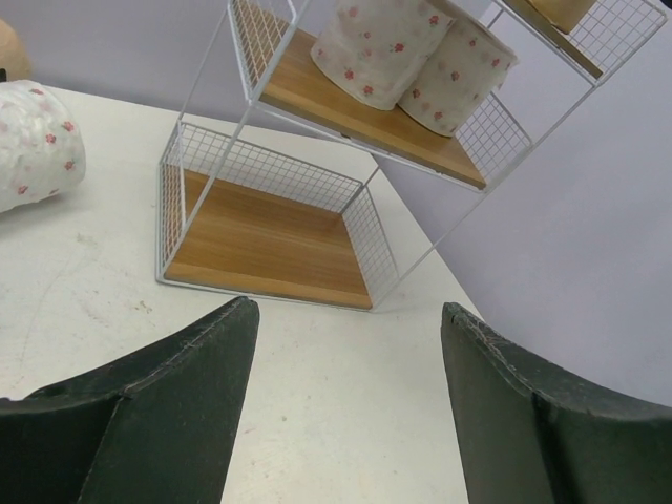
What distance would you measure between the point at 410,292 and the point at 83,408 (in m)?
0.711

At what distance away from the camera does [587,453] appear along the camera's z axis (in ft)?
0.164

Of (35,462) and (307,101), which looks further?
(307,101)

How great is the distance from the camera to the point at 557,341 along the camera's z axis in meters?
0.774

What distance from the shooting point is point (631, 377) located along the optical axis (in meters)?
0.693

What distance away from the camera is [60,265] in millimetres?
460

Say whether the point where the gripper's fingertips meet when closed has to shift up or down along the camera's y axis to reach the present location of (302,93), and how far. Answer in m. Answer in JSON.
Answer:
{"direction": "up", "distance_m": 0.161}

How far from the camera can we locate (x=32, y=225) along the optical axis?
47.2 centimetres

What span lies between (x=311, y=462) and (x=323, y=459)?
0.051 ft

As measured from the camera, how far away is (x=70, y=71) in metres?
0.612

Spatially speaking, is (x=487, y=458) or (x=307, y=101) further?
(x=307, y=101)

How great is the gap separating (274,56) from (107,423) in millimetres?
326

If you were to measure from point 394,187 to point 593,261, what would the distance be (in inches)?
17.60

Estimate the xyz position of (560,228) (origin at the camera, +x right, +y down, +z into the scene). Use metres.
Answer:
(0.391, -0.041, 0.767)

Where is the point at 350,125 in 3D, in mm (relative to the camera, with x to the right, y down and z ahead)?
(14, -117, 423)

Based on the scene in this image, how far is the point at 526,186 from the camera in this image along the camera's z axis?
2.650 feet

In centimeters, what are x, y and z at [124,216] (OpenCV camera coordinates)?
(-24.4, -4.1, 54.0)

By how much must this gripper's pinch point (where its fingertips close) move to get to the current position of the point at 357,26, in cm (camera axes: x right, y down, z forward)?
(1.7, -23.3, 28.3)

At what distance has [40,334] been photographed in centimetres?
40.8

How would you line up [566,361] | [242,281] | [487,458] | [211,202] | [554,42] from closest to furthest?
[487,458] → [554,42] → [242,281] → [211,202] → [566,361]

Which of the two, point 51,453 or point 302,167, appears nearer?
point 51,453

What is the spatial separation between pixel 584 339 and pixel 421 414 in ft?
1.154

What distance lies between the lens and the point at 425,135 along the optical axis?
1.692 ft

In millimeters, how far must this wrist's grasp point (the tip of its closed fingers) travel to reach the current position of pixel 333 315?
475

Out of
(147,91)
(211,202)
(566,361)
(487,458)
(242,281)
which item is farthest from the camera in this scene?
(566,361)

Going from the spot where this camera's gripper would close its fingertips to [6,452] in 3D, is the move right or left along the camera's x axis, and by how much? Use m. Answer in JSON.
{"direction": "left", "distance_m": 0.040}

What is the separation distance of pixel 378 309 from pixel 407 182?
1.337 ft
